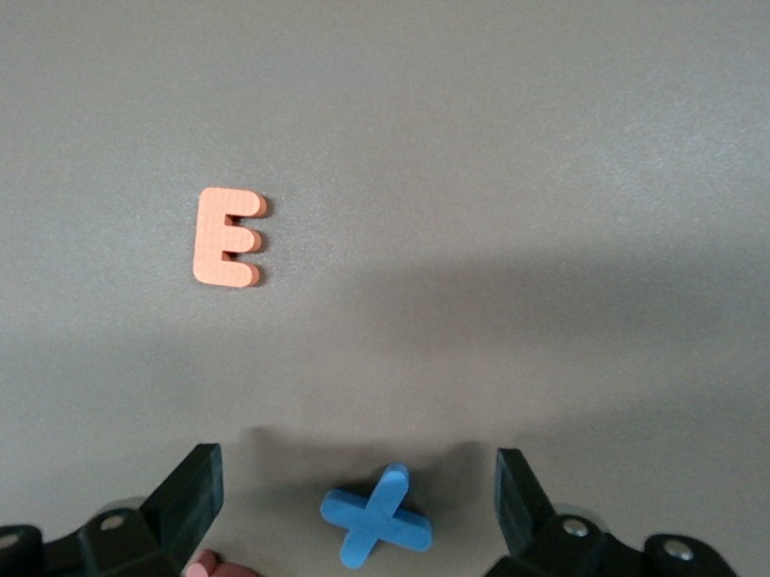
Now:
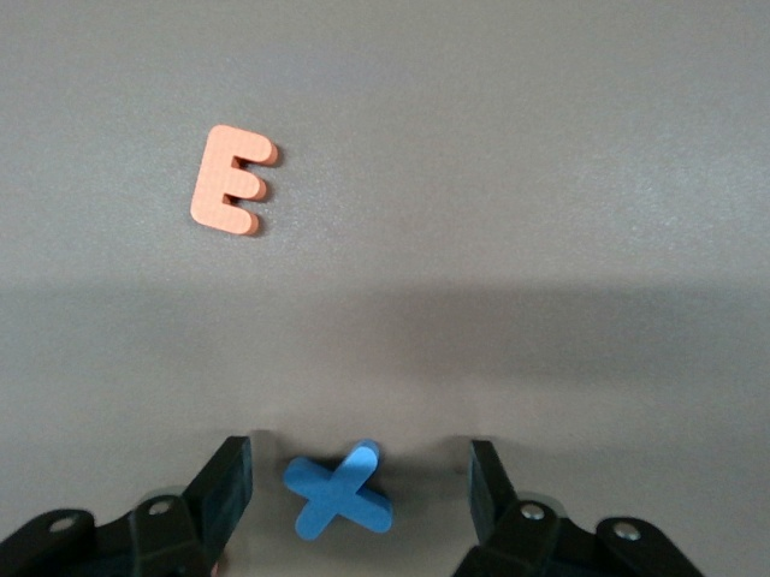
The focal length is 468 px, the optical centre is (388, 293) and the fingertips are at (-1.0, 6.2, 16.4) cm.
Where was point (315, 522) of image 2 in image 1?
[359, 550]
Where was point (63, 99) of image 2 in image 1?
[59, 186]
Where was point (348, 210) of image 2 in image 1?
[341, 247]
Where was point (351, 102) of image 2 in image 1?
[329, 145]
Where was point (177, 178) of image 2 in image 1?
[176, 243]
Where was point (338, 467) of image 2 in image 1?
[372, 494]
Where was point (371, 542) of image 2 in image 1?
[416, 562]
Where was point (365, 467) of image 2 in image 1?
[397, 490]
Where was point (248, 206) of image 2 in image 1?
[247, 258]
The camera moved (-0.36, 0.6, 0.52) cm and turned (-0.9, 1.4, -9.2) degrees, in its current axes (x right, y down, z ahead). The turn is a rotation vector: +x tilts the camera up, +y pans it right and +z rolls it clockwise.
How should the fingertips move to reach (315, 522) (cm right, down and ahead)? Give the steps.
Same point in image 1: (359, 550)
Lens distortion: small
Corrected for the turn = (359, 550) rotated by (0.9, -1.4, 9.2) degrees = (308, 532)
Shift in y = 532 - 522 = 10 px
Pixels from centre = 532 - 293 = 239 px
Depth = (focal length · move down - pixels from centre · move ahead) / shift = (468 · 0.6 - 239 · 0.52) / 10 = (280.8 - 124.28) / 10 = 156.52 / 10 = 15.7 cm
Right of the camera = (x - centre x) · depth / focal length = (315 - 388) · 15.7 / 468 = -2.4 cm
Down from the camera = (y - centre y) · depth / focal length = (522 - 293) · 15.7 / 468 = 7.7 cm
From the fingertips = (right, down, depth) - fingertips = (-2.4, 7.7, 15.7) - (-1.0, 6.2, 16.4) = (-1.4, 1.5, -0.7) cm
If I closed now, would that point be between the fingertips? maybe
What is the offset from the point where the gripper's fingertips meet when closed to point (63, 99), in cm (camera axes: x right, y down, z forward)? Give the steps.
Same point in image 1: (59, 186)
Lens distortion: small
Corrected for the turn = (59, 186) rotated by (0.9, -1.4, 9.2) degrees = (63, 123)
Shift in y = 123 - 99 = 24 px
Pixels from centre = 123 - 293 = -170 px
Depth = (focal length · move down - pixels from centre · move ahead) / shift = (468 · 0.6 - (-170) · 0.52) / 24 = (280.8 - (-88.4)) / 24 = 369.2 / 24 = 15.4 cm
Right of the camera ≈ -10.9 cm
Down from the camera ≈ -6.5 cm
From the fingertips = (right, down, depth) - fingertips = (-10.9, -6.5, 15.4) - (-1.0, 6.2, 16.4) = (-9.9, -12.7, -1.0) cm
If I closed now, would that point be between the fingertips? no
